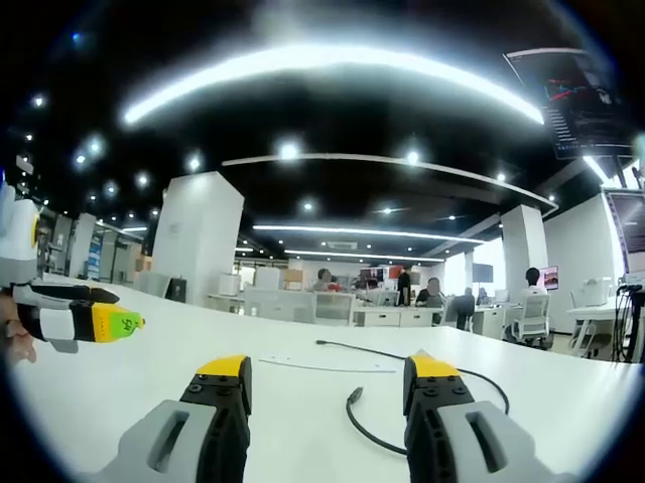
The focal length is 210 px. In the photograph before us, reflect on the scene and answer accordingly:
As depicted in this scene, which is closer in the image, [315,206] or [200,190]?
[200,190]

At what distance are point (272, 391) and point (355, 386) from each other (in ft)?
0.453

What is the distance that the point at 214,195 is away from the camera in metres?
2.646

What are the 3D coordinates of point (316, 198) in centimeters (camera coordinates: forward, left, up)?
(422.1, 17.7, 112.9)

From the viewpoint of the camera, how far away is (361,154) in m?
2.858

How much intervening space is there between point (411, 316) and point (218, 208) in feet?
9.682

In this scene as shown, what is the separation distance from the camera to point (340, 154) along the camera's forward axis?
8.539 ft

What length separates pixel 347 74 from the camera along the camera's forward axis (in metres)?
1.538

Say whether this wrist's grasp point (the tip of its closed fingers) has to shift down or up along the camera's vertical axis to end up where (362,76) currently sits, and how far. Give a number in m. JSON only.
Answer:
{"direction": "up", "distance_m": 1.811}

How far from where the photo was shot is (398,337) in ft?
2.410

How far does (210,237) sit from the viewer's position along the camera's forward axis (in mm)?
2658

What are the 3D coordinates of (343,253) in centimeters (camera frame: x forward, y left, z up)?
(545.9, -44.6, 3.3)

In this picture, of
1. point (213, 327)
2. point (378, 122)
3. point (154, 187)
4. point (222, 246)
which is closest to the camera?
point (213, 327)

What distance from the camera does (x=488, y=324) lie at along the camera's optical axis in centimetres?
205.1

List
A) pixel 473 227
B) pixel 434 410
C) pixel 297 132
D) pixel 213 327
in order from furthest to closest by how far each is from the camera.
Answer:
pixel 473 227, pixel 297 132, pixel 213 327, pixel 434 410

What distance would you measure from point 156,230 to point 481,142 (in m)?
4.853

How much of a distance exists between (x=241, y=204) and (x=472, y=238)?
19.068 ft

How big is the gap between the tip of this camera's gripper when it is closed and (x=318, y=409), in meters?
0.186

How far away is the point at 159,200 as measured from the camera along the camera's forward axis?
11.719ft

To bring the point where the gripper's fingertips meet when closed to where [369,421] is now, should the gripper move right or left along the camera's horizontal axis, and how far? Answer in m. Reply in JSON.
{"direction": "right", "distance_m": 0.042}

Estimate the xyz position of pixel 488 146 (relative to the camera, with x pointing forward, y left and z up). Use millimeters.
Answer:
(2016, -2243, 1495)

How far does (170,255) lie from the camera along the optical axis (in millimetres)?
2408

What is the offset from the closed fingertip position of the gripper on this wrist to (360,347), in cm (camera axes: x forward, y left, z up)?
(44.0, -8.8, -21.3)

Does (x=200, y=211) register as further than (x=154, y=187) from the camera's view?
No

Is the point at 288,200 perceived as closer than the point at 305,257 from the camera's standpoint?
Yes

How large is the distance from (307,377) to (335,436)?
18.2cm

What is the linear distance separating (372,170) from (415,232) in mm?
2774
